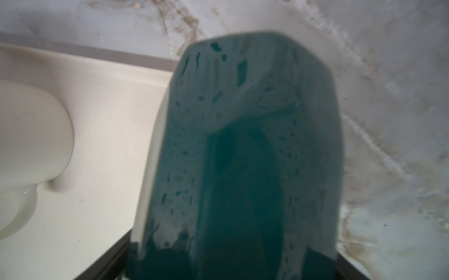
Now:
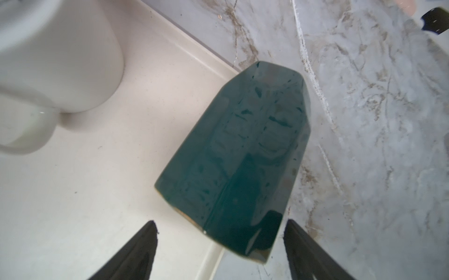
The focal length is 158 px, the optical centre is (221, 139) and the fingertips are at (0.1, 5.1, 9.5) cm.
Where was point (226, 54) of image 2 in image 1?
[157, 51]
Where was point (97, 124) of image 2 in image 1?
[73, 182]
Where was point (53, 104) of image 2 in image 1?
[23, 186]
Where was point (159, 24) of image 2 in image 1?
[77, 64]
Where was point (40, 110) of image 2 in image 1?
[21, 191]
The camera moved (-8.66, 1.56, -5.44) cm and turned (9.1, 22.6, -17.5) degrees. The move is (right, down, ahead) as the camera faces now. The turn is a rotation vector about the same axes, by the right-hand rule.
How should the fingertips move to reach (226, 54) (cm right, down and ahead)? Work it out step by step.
Same point in image 1: (157, 51)
Lens distortion: small
Without the rotation = (157, 51) rotated by (-9.1, -22.6, 17.5) degrees = (112, 39)
Disparity in x = 112 - 226 = -114 px
Pixels from centre = 112 - 221 = -109 px
Depth = (focal length * move right - pixels from centre * move ahead) / disparity = (158 * (-8.66) - (-109) * (-5.44)) / (-114) = (-1368.28 - 592.96) / (-114) = -1961.24 / (-114) = 17.2 cm
Right of the camera: about 0.5 cm
Down from the camera: about -8.6 cm
From the fingertips = (right, down, depth) - fingertips = (0.5, -8.6, 17.2) - (0.1, 5.1, 9.5) = (0.4, -13.7, 7.7) cm
Between the fingers? no
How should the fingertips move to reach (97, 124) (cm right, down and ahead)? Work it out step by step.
Same point in image 1: (73, 182)
Lens distortion: small
Without the rotation = (73, 182) rotated by (-9.1, -22.6, 17.5) degrees = (-169, 153)
Disparity in x = -169 - 97 = -266 px
Pixels from centre = -169 - 221 = -390 px
Depth = (focal length * move right - pixels from centre * move ahead) / disparity = (158 * (-8.66) - (-390) * (-5.44)) / (-266) = (-1368.28 - 2121.6) / (-266) = -3489.88 / (-266) = 13.1 cm
Right of the camera: about -10.4 cm
Down from the camera: about -1.1 cm
From the fingertips = (right, down, depth) - fingertips = (-10.4, -1.1, 13.1) - (0.1, 5.1, 9.5) = (-10.5, -6.2, 3.6) cm
Between the fingers? no
